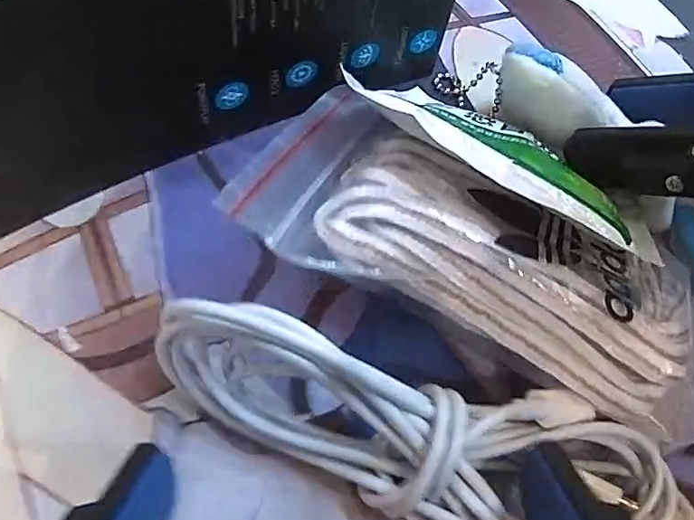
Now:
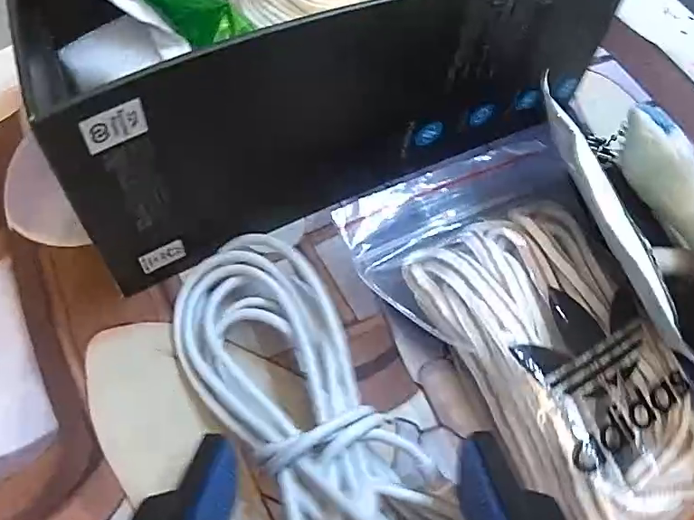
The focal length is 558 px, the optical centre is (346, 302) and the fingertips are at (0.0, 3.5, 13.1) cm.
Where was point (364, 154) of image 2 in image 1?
[161, 122]
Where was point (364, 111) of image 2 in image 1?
[139, 75]
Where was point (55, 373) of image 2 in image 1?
out of view
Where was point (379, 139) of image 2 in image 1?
[175, 106]
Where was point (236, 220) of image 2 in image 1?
[40, 195]
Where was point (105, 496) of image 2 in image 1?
out of view
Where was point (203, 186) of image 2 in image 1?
out of view
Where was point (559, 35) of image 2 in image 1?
out of view
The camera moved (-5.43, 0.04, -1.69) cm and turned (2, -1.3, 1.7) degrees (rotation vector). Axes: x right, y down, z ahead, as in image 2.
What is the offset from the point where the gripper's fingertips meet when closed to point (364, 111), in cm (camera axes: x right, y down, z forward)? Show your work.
Match in image 1: (139, 75)
Lens distortion: too large to triangulate
Estimated depth: about 13.7 cm
Right of the camera: about 0.4 cm
Down from the camera: about -4.9 cm
Offset = (right, down, depth) - fingertips = (0.4, -4.9, 13.7) - (0.0, 3.5, 13.1) = (0.4, -8.4, 0.6) cm
Would the fingertips close on that exact spot? no
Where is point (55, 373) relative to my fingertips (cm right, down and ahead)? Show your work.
Match in image 1: out of view, so can't triangulate
Estimated depth: about 13.9 cm
Right of the camera: about -8.1 cm
Down from the camera: about 2.0 cm
Offset = (right, down, depth) - fingertips = (-8.1, 2.0, 13.9) - (0.0, 3.5, 13.1) = (-8.1, -1.5, 0.8) cm
Would the fingertips close on that exact spot? no
